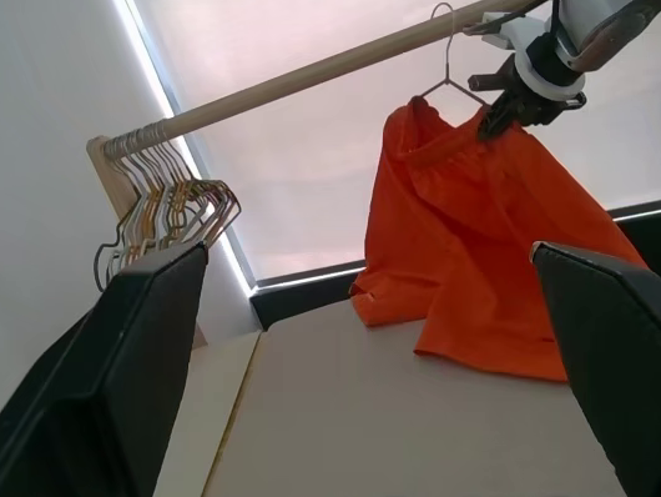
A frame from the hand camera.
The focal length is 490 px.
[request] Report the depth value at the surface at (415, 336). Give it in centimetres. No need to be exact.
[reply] 55 centimetres
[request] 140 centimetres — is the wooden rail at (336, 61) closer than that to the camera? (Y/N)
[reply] Y
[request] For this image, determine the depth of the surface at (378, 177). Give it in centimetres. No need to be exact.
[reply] 69 centimetres
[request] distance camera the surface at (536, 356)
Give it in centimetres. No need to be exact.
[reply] 44 centimetres
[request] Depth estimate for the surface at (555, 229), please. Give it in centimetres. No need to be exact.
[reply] 49 centimetres
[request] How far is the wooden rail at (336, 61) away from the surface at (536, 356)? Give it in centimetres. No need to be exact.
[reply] 43 centimetres
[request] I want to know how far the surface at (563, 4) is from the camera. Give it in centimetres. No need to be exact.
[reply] 41 centimetres
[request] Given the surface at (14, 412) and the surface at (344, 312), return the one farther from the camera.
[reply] The surface at (344, 312)
